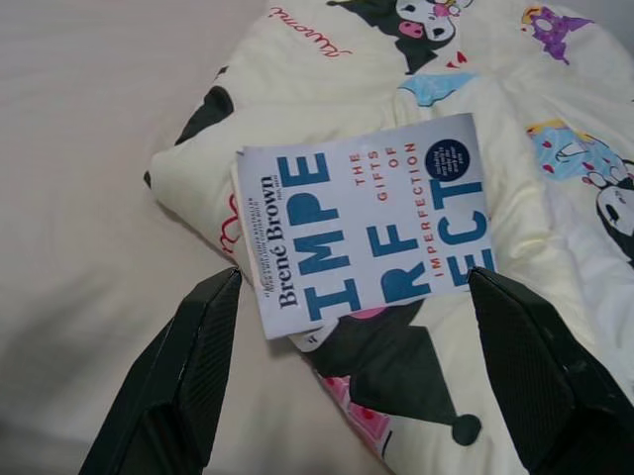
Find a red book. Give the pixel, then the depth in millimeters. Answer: I can't tell, because I don't see any red book.
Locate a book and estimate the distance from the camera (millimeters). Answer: 364,229, 319 mm
